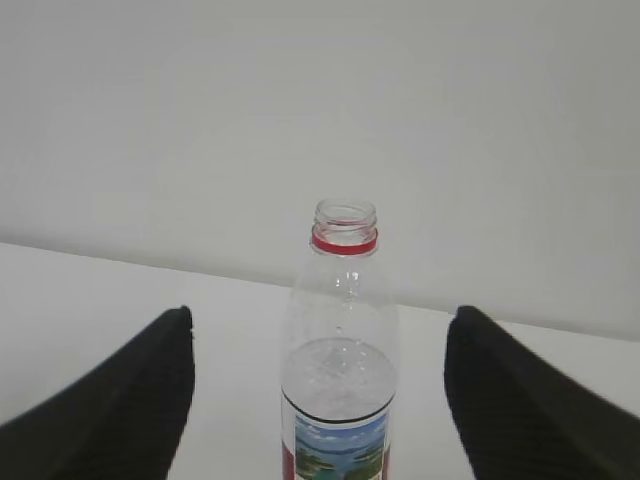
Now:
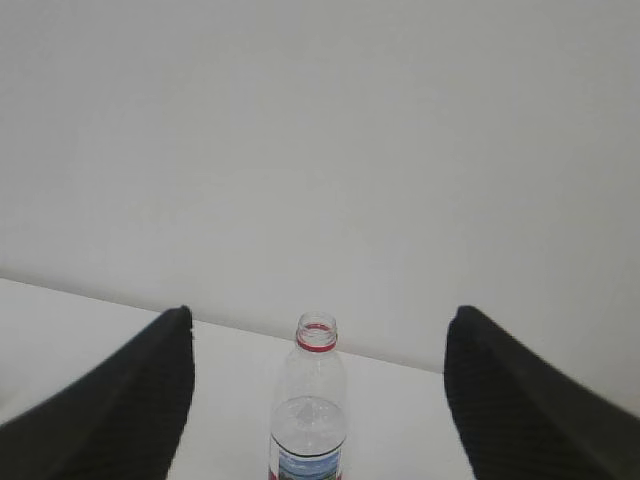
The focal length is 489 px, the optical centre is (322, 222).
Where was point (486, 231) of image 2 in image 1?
[558, 127]
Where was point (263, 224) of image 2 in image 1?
[264, 142]
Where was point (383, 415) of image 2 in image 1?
[428, 374]
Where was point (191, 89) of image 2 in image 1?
out of view
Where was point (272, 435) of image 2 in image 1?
[284, 394]
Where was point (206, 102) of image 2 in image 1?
out of view
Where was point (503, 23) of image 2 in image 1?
out of view
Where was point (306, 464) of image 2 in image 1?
[337, 434]
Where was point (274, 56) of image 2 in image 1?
out of view
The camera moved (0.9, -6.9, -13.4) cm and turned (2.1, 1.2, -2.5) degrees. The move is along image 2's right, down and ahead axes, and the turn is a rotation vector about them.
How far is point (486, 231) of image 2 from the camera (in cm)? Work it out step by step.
In image 1: (558, 127)
Lens distortion: small
Without the rotation = (558, 127) rotated by (-2.1, -1.2, 2.5) degrees = (548, 156)
Shift in y = 156 - 231 = -75 px
Pixels from centre = 156 - 222 = -66 px
Depth = (focal length * move down - pixels from centre * move ahead) / shift = (489 * (-6.9) - (-66) * (-13.4)) / (-75) = (-3374.1 - 884.4) / (-75) = -4258.5 / (-75) = 56.8 cm
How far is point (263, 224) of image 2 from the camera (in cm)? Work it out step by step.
In image 1: (264, 142)
Lens distortion: small
Without the rotation = (264, 142) rotated by (-2.1, -1.2, 2.5) degrees = (257, 157)
Shift in y = 157 - 224 = -67 px
Pixels from centre = 157 - 222 = -65 px
Depth = (focal length * move down - pixels from centre * move ahead) / shift = (489 * (-6.9) - (-65) * (-13.4)) / (-67) = (-3374.1 - 871) / (-67) = -4245.1 / (-67) = 63.4 cm
